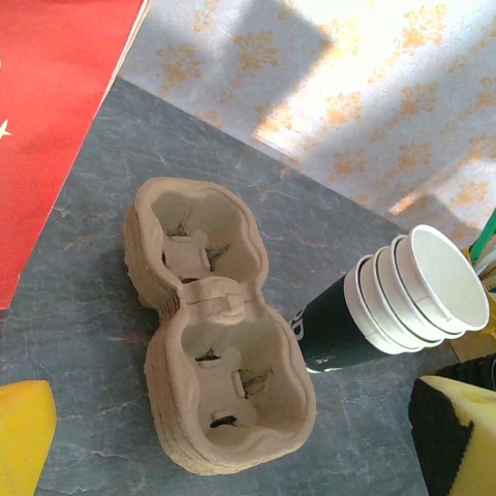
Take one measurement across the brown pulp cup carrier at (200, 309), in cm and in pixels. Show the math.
Physical size ≈ 20.8 cm
Opposite edges: (155, 178), (254, 465)
Size in the image = √((254 - 155)² + (465 - 178)²) = 304 px
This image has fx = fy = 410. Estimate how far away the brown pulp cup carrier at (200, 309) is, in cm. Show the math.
Depth = focal length · physical size / size in the image = 410 · 20.8 / 304 = 28.1 cm
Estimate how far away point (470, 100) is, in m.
0.525
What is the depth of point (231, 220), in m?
0.346
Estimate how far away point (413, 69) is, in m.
0.493
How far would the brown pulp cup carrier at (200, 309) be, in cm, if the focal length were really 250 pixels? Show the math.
Depth = focal length · physical size / size in the image = 250 · 20.8 / 304 = 17.1 cm
